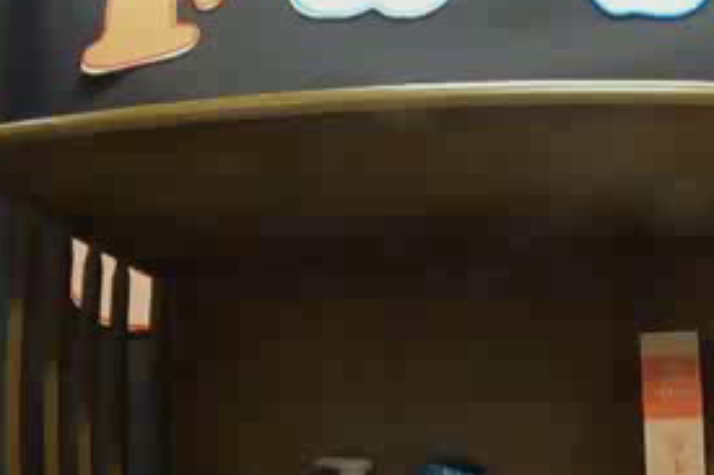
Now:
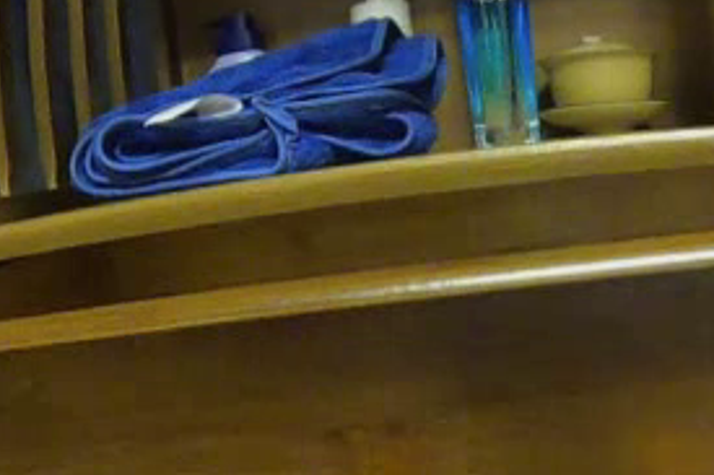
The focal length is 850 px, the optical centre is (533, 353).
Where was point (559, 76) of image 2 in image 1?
out of view
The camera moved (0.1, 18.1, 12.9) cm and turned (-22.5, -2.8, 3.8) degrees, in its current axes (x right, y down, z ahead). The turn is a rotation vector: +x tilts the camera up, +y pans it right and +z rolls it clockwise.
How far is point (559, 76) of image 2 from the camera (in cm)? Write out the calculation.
Match in image 1: out of view, so can't triangulate
Depth by eye ≈ 54.7 cm
